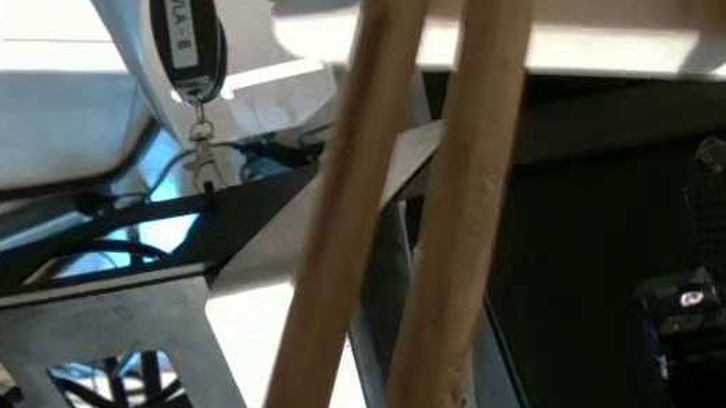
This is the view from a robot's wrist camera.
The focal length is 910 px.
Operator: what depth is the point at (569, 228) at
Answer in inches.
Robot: 12.4 inches
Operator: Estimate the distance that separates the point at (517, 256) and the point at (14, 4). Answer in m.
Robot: 0.841 metres
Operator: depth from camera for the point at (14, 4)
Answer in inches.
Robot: 38.7 inches
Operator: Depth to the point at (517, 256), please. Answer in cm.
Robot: 30.9 centimetres
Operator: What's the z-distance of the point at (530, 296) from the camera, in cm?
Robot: 29.8 centimetres
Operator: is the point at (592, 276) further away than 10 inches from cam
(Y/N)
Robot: Y
